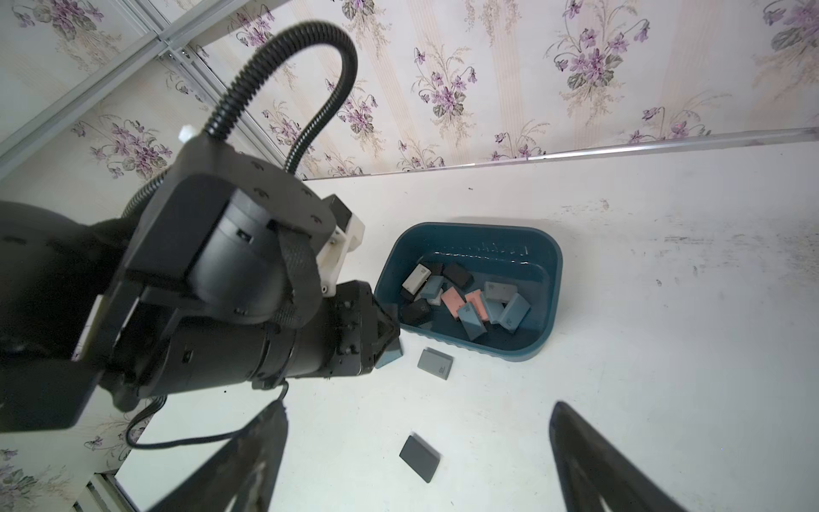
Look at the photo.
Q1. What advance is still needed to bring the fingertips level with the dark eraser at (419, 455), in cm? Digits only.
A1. 14.5

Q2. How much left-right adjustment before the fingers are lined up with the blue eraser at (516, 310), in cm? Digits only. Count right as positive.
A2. +13.4

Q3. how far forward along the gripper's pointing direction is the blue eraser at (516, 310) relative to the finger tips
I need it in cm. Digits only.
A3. 24.6

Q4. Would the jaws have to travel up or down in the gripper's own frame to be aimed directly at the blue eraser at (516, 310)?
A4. down

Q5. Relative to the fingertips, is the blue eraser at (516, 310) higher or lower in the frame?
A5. higher

